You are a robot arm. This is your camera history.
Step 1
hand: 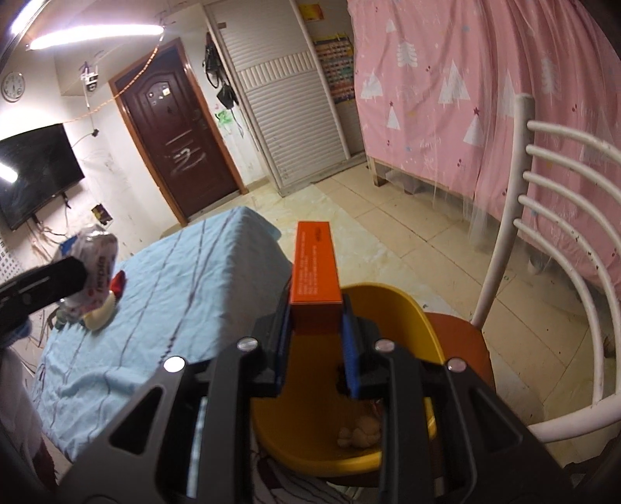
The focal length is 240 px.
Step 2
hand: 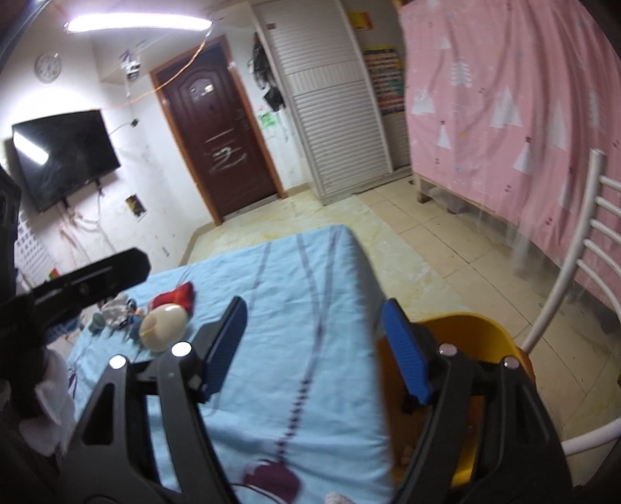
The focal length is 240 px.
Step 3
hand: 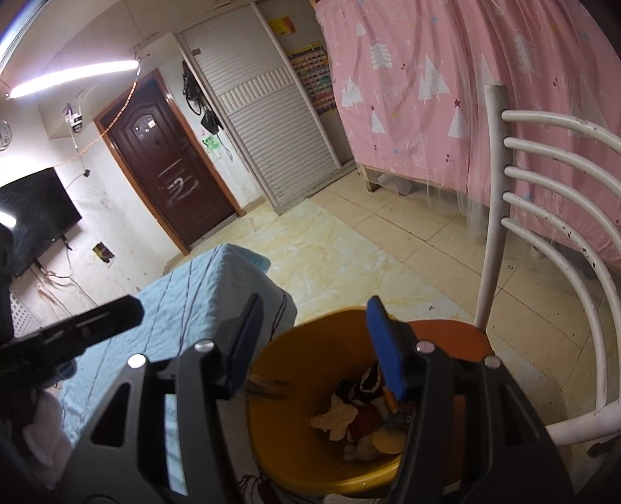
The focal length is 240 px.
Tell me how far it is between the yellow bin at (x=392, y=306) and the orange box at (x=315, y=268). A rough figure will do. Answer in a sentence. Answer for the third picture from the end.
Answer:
The orange box at (x=315, y=268) lies at a distance from the yellow bin at (x=392, y=306) of about 21cm.
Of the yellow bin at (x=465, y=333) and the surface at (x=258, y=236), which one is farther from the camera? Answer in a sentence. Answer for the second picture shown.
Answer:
Of the surface at (x=258, y=236) and the yellow bin at (x=465, y=333), the one farther from the camera is the surface at (x=258, y=236).
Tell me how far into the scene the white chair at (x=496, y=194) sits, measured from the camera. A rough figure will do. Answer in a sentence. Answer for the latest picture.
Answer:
The photo places the white chair at (x=496, y=194) at a depth of 24cm.
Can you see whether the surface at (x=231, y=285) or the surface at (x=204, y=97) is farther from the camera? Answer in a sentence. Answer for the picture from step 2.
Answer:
Ranking the surface at (x=231, y=285) and the surface at (x=204, y=97) by depth, the farther comes out as the surface at (x=204, y=97).
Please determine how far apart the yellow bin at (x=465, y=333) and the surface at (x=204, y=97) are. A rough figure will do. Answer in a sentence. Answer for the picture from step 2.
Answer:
Measured in 3D, the distance from the yellow bin at (x=465, y=333) to the surface at (x=204, y=97) is 284cm.
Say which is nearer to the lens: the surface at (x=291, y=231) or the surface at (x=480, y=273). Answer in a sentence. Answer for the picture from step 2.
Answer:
Looking at the surface at (x=291, y=231) and the surface at (x=480, y=273), the camera sits closer to the surface at (x=480, y=273).
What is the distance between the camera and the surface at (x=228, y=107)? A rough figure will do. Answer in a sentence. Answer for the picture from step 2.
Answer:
The camera is separated from the surface at (x=228, y=107) by 217cm.
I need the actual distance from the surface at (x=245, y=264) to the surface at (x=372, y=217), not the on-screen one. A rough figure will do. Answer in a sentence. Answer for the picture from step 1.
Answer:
The surface at (x=245, y=264) and the surface at (x=372, y=217) are 135cm apart.
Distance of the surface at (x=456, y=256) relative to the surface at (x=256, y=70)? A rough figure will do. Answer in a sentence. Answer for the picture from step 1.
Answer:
Measured point to point, the surface at (x=256, y=70) and the surface at (x=456, y=256) are 196cm apart.
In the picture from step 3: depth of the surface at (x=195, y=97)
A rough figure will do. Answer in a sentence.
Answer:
The surface at (x=195, y=97) lies at roughly 154cm from the camera.
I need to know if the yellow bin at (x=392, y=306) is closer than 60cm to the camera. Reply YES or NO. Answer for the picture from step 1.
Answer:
YES
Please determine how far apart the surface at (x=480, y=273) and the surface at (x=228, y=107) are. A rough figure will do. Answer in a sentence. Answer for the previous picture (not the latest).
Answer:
A string stretched from the surface at (x=480, y=273) to the surface at (x=228, y=107) would measure 269cm.
